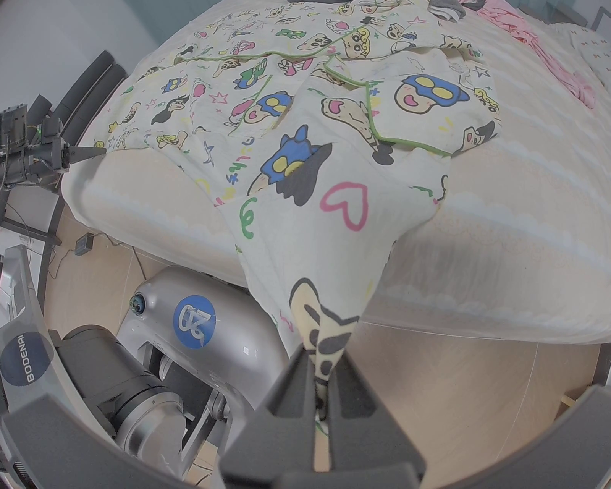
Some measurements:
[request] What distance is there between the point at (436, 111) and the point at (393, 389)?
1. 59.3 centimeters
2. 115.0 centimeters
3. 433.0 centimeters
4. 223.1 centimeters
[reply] 1
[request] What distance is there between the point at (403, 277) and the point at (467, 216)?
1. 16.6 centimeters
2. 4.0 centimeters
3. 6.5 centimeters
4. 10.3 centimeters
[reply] 3
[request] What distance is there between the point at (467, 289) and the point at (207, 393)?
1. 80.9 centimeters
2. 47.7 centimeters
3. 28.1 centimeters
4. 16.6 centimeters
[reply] 2
